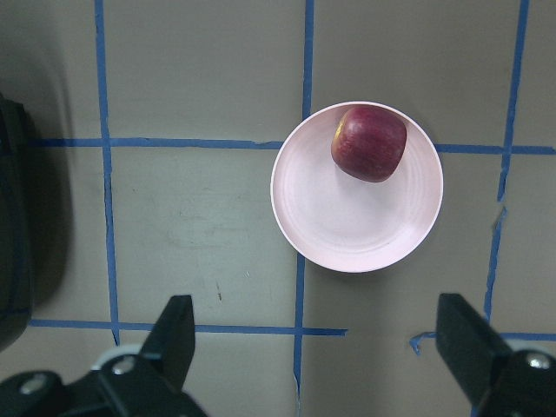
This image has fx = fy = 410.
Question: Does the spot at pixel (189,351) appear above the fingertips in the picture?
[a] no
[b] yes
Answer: [a] no

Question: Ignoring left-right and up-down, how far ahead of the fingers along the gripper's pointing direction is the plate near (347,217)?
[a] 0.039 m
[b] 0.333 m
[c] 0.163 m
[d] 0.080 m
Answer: [b] 0.333 m

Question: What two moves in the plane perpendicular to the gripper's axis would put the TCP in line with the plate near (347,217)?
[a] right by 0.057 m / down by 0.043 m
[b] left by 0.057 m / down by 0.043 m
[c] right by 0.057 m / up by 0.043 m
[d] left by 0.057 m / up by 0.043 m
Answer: [a] right by 0.057 m / down by 0.043 m

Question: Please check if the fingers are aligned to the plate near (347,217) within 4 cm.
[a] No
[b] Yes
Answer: [a] No

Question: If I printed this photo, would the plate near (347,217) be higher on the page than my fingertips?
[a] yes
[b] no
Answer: [a] yes

